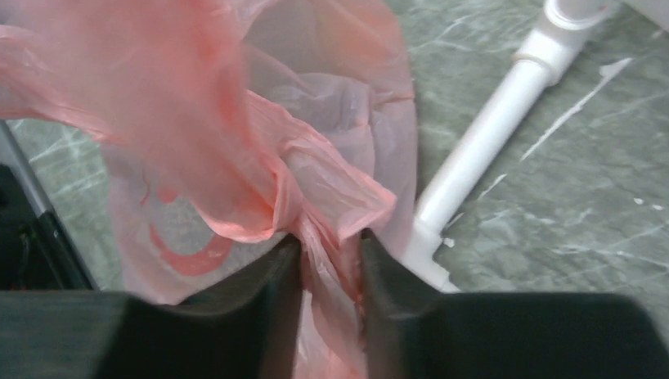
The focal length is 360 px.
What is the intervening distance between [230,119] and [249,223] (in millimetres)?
41

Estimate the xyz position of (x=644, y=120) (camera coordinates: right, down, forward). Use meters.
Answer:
(0.206, -0.046, 0.227)

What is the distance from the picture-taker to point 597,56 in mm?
241

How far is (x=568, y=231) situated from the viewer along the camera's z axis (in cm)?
22.9

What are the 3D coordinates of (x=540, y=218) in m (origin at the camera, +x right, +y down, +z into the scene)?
(0.139, 0.020, 0.235)

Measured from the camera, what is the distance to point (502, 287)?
0.234 meters

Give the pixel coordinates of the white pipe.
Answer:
(482,151)

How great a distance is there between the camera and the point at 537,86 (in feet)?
0.741

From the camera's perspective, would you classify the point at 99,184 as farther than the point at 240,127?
Yes

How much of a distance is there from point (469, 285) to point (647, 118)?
16.2cm

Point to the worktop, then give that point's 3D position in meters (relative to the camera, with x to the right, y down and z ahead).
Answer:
[582,240], at (0.163, 0.033, 0.226)

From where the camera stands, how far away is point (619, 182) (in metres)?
0.225

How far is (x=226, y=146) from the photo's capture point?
136 mm

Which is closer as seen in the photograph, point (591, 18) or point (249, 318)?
point (249, 318)

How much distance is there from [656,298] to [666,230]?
0.043 m

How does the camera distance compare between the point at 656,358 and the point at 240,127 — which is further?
the point at 240,127

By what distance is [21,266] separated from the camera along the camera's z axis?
1.085 ft

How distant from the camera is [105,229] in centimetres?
33.4

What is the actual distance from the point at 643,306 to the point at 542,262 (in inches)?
2.39

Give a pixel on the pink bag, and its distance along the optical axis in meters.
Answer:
[239, 158], 0.137 meters
